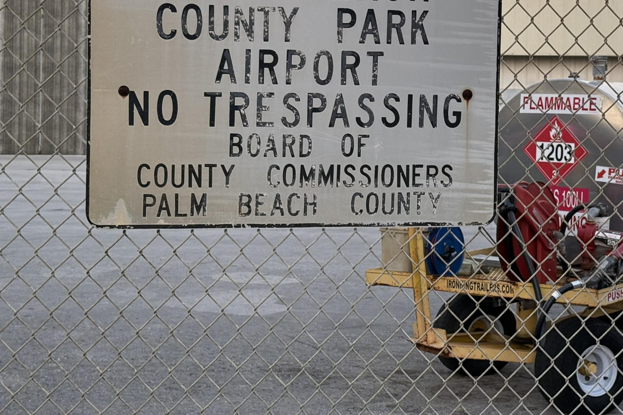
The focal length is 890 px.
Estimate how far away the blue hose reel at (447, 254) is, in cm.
496.9
